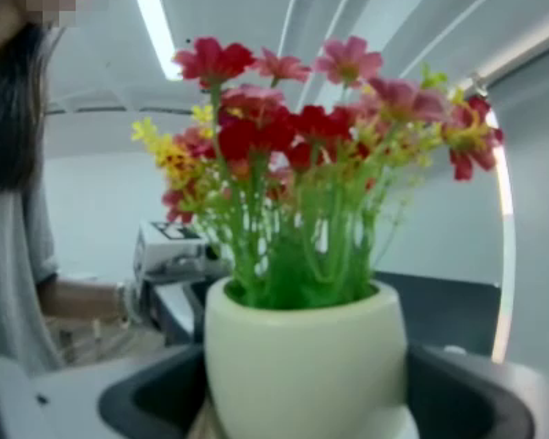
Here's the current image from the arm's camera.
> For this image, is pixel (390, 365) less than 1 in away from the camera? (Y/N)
N
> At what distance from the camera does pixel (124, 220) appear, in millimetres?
2891 mm
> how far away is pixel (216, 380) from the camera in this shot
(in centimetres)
6.7 cm
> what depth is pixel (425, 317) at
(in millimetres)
464 mm
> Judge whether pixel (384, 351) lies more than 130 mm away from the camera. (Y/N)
N
